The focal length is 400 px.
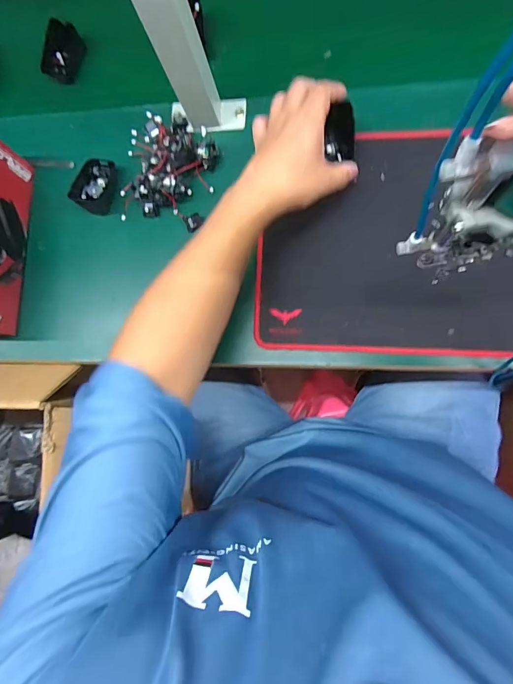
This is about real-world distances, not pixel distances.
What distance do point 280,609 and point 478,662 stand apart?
9.9 centimetres

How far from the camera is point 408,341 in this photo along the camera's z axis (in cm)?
54.8

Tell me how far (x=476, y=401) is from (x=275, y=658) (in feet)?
1.502

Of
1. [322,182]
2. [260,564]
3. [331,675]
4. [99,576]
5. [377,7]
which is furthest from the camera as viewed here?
[377,7]

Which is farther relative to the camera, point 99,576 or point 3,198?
point 3,198

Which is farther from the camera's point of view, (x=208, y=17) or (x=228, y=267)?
(x=208, y=17)

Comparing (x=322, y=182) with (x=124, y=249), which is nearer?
(x=322, y=182)

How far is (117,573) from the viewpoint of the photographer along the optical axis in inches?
9.30

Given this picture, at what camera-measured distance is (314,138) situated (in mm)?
382

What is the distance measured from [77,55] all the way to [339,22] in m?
0.356

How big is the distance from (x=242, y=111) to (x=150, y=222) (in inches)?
7.33

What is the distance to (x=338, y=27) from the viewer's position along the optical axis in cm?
49.5

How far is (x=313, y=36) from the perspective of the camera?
50.1cm

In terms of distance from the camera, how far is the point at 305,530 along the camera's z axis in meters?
0.288

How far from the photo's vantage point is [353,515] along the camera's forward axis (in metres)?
0.317

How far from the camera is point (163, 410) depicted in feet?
1.145

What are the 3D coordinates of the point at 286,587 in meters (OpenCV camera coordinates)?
(0.018, 0.148, 0.239)

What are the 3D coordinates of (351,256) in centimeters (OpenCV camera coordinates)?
(13.3, -12.0, 55.4)

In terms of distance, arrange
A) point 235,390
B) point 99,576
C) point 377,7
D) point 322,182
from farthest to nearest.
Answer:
point 235,390 > point 377,7 > point 322,182 > point 99,576

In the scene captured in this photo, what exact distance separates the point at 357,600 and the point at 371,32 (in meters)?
0.600

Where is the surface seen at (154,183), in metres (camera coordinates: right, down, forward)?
(-0.126, -0.195, 0.487)

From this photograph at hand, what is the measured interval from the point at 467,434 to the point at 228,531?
0.382 metres

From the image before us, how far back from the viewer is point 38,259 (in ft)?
1.768
